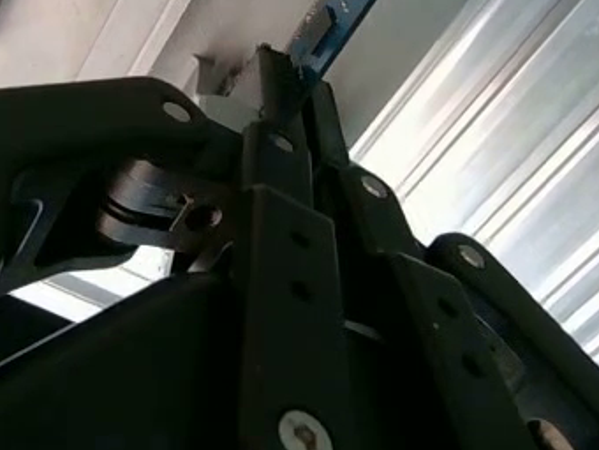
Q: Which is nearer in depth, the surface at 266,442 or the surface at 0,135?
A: The surface at 266,442.
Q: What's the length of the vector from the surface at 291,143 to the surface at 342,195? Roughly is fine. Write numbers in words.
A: Thirteen millimetres.
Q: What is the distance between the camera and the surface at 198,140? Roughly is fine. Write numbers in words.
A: One hundred eleven millimetres.
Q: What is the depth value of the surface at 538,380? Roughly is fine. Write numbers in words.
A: One hundred eight millimetres.
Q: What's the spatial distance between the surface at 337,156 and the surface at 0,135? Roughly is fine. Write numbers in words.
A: Sixty-seven millimetres.
